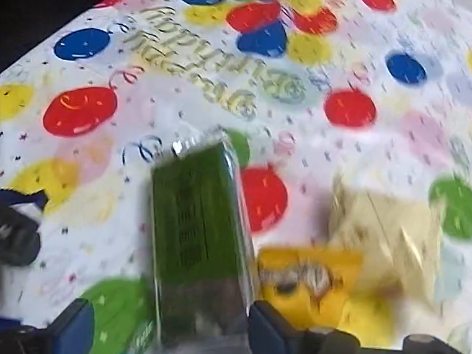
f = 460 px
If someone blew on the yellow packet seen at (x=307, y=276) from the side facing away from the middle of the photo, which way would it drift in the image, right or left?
left
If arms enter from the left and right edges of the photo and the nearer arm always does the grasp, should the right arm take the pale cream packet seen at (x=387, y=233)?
yes
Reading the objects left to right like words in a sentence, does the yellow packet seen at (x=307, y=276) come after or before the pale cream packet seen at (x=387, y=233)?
before
